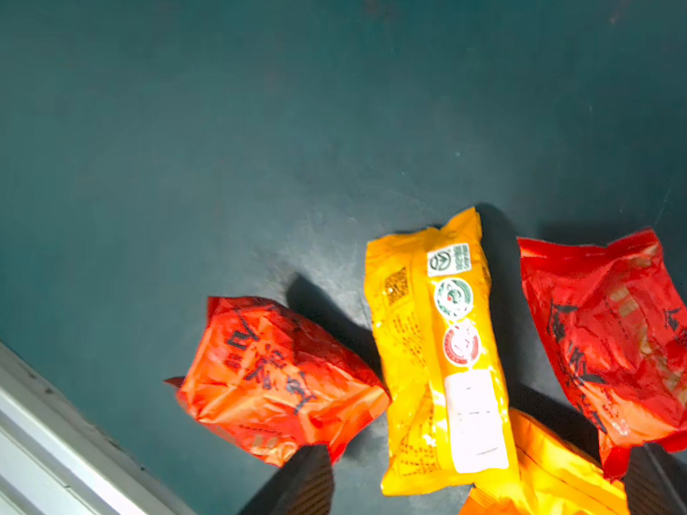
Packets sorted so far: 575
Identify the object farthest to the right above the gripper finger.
red packet
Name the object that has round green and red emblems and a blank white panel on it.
yellow packet
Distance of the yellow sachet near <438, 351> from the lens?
about 17.1 centimeters
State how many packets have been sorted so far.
575 packets
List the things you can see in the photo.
red and yellow packets, dark green surface, pale ridged edge, gripper fingertips
